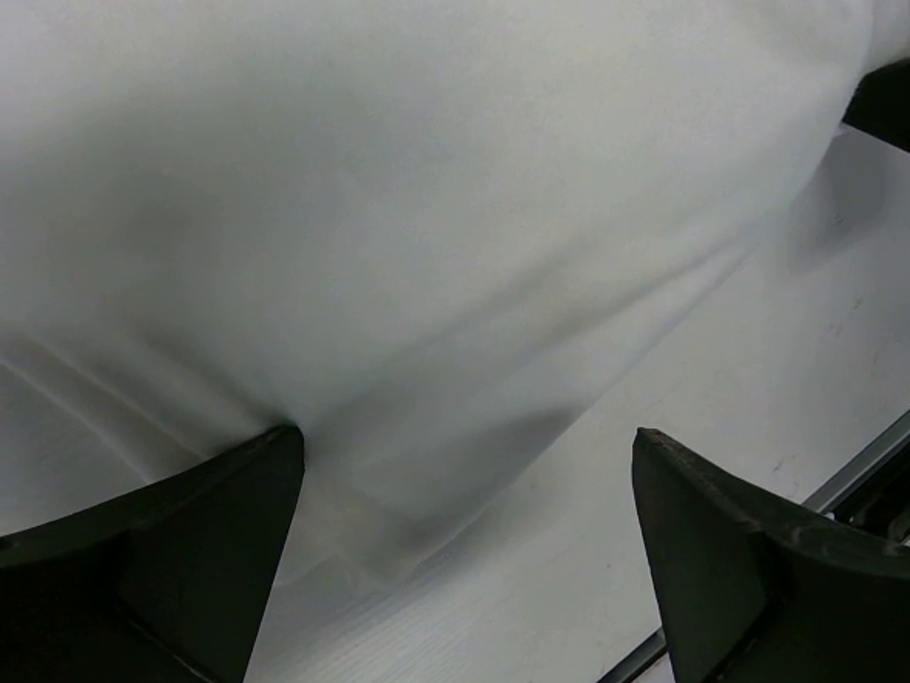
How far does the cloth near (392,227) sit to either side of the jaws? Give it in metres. Should be 0.017 meters to the left.
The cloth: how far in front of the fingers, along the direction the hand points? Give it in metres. About 0.039 meters along the axis.
